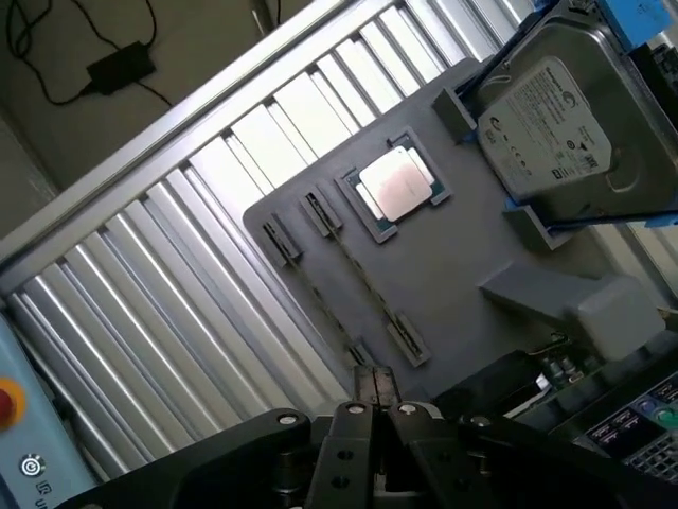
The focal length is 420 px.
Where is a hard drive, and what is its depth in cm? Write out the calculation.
Position in the image: (561, 118)
Edges: (518, 45), (628, 217)
Span in pixels = sqrt((628 - 518)**2 + (217 - 45)**2) = 204 px
Actual span ~ 9.8 cm
Distance from the camera = focal length * actual span / span in pixels = 420 * 9.8 / 204 = 20.2 cm
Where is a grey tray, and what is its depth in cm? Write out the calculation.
Position in the image: (466, 253)
Edges: (318, 328), (505, 199)
Span in pixels = sqrt((505 - 318)**2 + (328 - 199)**2) = 227 px
Actual span ~ 16.7 cm
Distance from the camera = focal length * actual span / span in pixels = 420 * 16.7 / 227 = 30.9 cm
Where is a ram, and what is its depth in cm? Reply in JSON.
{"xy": [361, 278], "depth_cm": 30.5}
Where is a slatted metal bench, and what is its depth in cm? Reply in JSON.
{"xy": [213, 266], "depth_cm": 31.9}
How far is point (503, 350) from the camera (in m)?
0.306
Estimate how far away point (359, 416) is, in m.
0.107
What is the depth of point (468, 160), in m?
0.300
